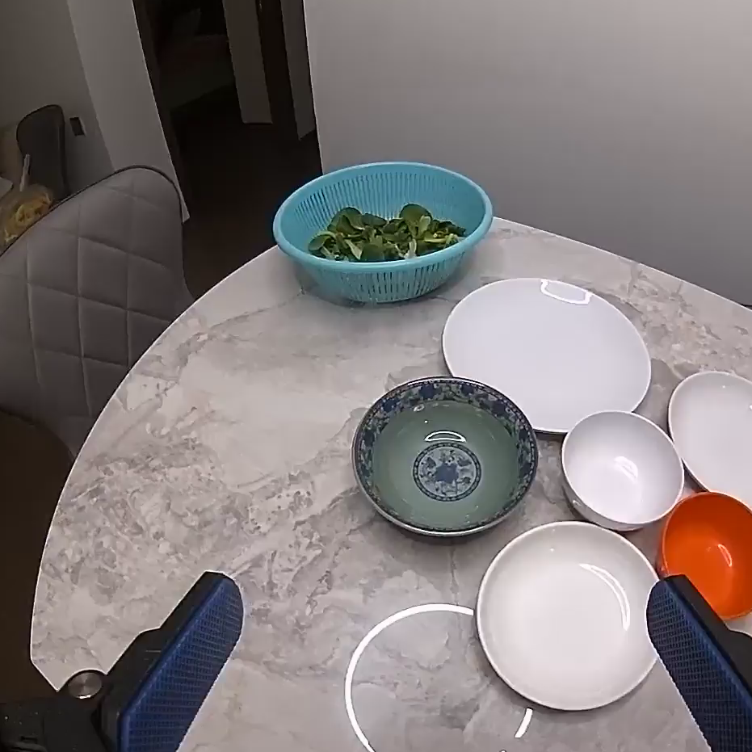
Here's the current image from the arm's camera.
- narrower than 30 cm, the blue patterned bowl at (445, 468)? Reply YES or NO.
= YES
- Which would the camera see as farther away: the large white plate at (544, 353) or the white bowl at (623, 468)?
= large white plate
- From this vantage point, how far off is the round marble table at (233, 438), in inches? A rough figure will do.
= 18
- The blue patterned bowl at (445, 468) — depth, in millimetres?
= 438
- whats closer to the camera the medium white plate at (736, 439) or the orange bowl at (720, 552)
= orange bowl
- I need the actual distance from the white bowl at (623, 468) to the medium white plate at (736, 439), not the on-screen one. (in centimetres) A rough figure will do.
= 15
